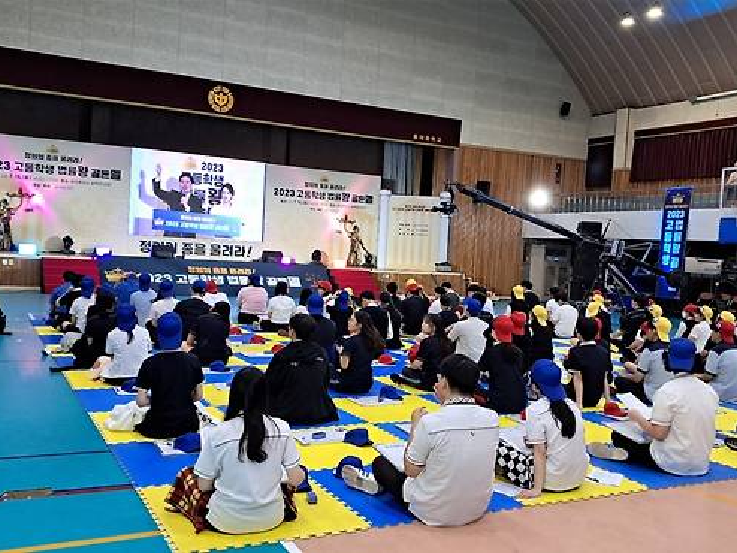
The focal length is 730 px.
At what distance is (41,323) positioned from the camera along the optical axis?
11.8 meters

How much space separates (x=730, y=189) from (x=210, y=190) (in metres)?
15.1

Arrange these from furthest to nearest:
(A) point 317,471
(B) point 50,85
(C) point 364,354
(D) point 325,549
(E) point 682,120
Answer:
(E) point 682,120, (B) point 50,85, (C) point 364,354, (A) point 317,471, (D) point 325,549

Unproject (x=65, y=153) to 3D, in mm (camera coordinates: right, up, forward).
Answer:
(-8235, 3348, 20068)

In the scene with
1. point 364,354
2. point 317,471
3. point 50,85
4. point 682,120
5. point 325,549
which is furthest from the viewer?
point 682,120

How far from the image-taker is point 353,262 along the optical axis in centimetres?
2397

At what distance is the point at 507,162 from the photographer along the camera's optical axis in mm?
26853

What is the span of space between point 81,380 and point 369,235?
17.2 meters

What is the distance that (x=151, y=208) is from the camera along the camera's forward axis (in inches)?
827

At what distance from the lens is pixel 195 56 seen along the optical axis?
21.6m

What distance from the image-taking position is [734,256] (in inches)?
851

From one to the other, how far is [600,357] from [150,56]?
58.0 feet

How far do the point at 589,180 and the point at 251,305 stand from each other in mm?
19471

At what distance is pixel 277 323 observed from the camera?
12.2 m

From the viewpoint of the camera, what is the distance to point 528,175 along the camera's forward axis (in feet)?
90.0

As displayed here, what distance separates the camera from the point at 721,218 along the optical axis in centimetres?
2032

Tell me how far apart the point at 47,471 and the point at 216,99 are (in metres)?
18.4

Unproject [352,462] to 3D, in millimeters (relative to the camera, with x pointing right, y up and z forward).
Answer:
(-110, -1255, 4952)

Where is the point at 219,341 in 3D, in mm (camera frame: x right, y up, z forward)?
(-1792, -780, 8837)

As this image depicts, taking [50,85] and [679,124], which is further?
[679,124]

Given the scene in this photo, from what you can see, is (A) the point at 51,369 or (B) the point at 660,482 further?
(A) the point at 51,369

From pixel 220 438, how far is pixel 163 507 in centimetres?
87

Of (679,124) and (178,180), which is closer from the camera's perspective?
(178,180)
